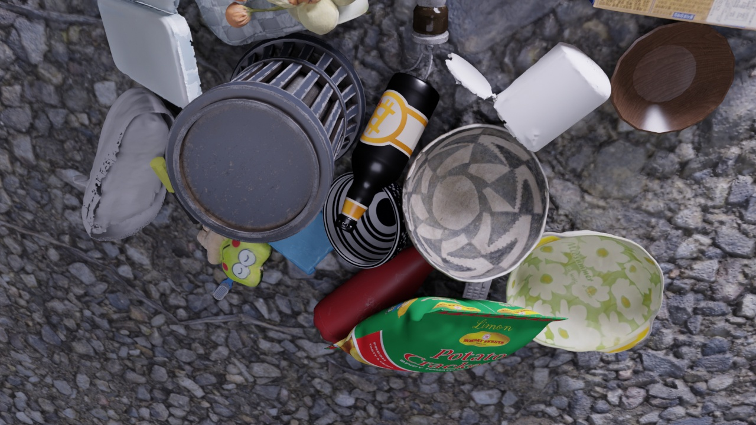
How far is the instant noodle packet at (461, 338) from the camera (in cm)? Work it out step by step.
Endpoints: (333, 346), (562, 319)
Actual size ~ 29.4 cm
Apparent size = sqrt((562 - 333)**2 + (346 - 319)**2) = 231 px
Focal length ~ 540 px
Distance = focal length * actual size / apparent size = 540 * 29.4 / 231 = 68.7 cm
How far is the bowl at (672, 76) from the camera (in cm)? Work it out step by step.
Endpoints: (610, 79), (733, 78)
Actual size ~ 12.8 cm
Apparent size = sqrt((733 - 610)**2 + (79 - 78)**2) = 123 px
Distance = focal length * actual size / apparent size = 540 * 12.8 / 123 = 56.2 cm
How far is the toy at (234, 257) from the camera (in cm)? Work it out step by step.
Endpoints: (197, 236), (270, 256)
Actual size ~ 10.5 cm
Apparent size = sqrt((270 - 197)**2 + (256 - 236)**2) = 76 px
Distance = focal length * actual size / apparent size = 540 * 10.5 / 76 = 74.6 cm
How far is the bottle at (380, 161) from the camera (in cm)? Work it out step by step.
Endpoints: (422, 79), (342, 229)
Actual size ~ 18.9 cm
Apparent size = sqrt((422 - 342)**2 + (229 - 79)**2) = 170 px
Distance = focal length * actual size / apparent size = 540 * 18.9 / 170 = 60.0 cm
